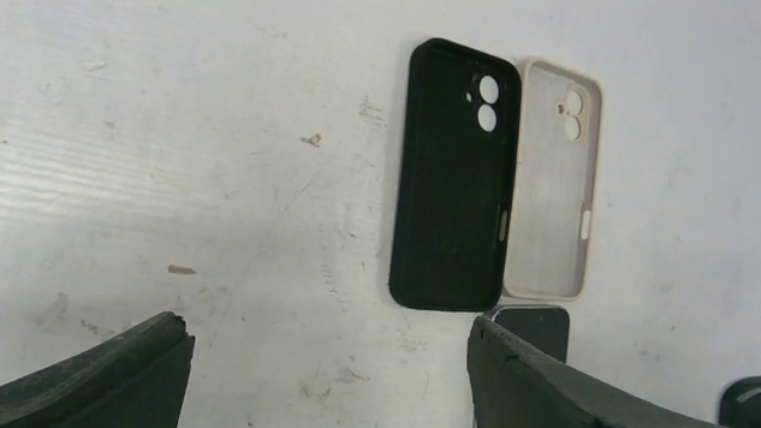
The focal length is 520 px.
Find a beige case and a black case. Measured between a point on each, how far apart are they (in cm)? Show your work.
Beige case: pixel (563, 96), depth ~ 34.5 cm
Black case: pixel (456, 186), depth ~ 30.4 cm
Difference in the image plane ~ 10.5 cm
Depth difference = 34.5 - 30.4 = 4.1 cm
Total distance = sqrt(difference in the image plane**2 + depth difference**2) = sqrt(10.5**2 + 4.1**2) = 11.3 cm
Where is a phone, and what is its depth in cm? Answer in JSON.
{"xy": [537, 324], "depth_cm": 33.4}
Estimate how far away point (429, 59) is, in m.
0.291
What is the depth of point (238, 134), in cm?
24.7
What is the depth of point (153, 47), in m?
0.227
